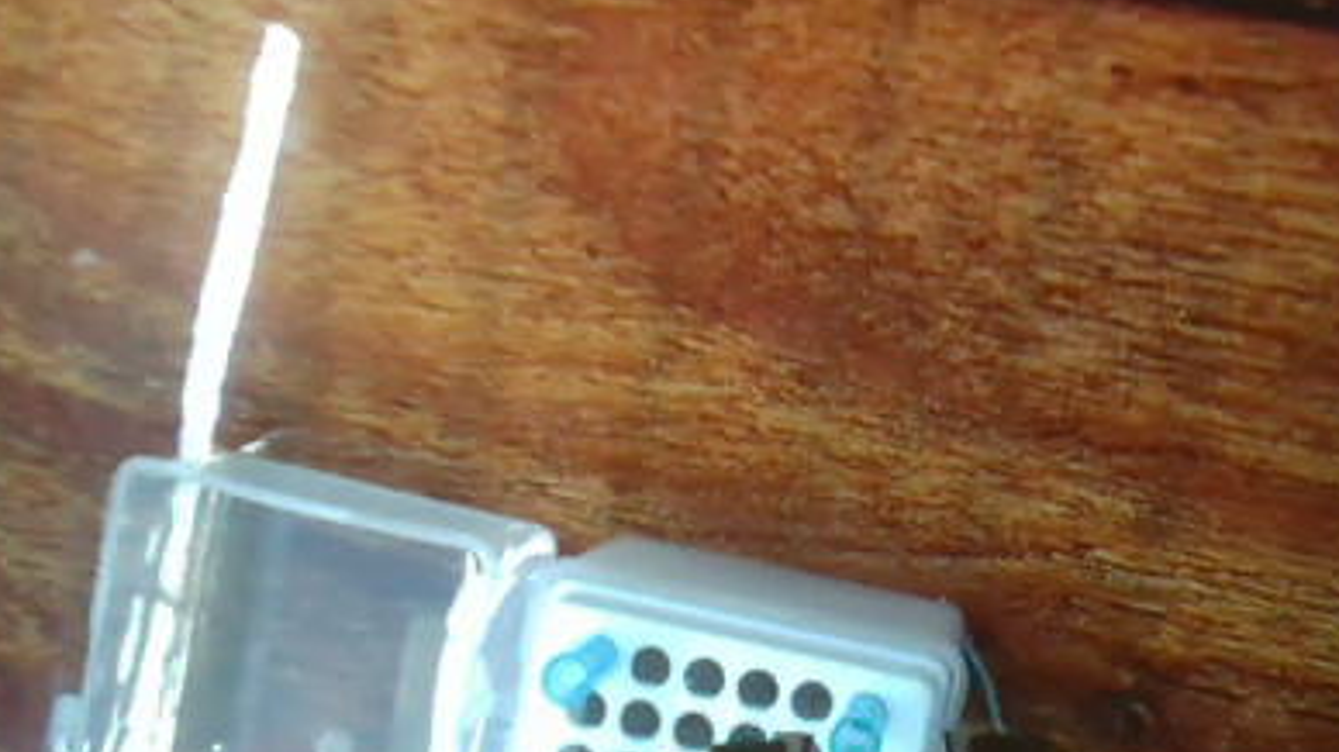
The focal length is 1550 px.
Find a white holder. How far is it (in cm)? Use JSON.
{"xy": [709, 701], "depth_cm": 29.8}
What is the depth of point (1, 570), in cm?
36.8
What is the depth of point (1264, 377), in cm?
34.4
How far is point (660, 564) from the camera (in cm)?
33.3
